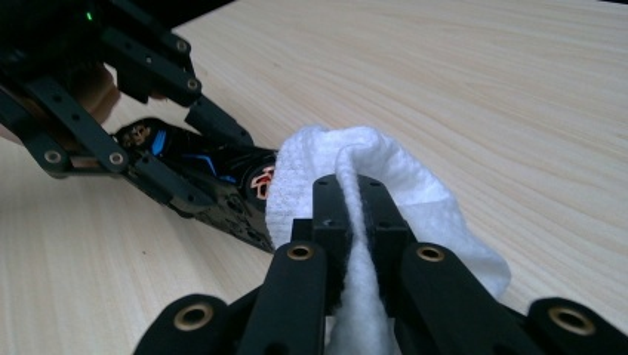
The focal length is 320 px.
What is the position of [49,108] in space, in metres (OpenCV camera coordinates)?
(-0.111, -0.029, 0.134)

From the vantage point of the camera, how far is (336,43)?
33.7cm

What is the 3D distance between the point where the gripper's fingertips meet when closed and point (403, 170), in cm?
3.1

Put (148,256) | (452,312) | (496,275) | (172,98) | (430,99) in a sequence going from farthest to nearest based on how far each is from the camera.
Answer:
(430,99) > (148,256) > (172,98) > (496,275) > (452,312)

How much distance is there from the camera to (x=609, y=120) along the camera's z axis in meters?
0.20

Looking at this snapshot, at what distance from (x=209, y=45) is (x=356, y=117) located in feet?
0.80

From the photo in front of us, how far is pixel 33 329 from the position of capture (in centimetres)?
17.7

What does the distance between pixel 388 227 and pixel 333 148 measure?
0.172 ft

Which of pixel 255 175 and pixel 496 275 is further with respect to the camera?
pixel 255 175

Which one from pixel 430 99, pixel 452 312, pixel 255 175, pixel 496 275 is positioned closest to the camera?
pixel 452 312

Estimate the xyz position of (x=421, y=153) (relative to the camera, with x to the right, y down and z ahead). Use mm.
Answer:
(71, -16, 212)

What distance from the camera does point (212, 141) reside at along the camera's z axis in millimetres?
168

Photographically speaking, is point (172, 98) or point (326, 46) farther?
point (326, 46)

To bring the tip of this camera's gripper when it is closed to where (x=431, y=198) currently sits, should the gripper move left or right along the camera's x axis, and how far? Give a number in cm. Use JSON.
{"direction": "right", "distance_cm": 3.5}

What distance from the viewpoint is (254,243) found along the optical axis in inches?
7.15

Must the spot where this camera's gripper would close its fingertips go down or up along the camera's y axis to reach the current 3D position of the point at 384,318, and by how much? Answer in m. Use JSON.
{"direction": "down", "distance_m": 0.025}

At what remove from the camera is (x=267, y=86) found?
303 millimetres

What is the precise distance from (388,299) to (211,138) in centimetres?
13.0

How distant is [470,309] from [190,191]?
0.14 m

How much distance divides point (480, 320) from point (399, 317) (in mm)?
19

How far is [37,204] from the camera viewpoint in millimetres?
248

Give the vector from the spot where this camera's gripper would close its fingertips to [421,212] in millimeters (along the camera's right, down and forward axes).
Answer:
(29, 6, 0)

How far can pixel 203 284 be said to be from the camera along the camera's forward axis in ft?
0.58

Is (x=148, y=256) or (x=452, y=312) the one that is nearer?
(x=452, y=312)

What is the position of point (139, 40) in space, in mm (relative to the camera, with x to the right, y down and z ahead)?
(-91, -72, 168)

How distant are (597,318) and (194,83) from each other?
176 mm

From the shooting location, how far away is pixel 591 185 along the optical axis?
0.571 feet
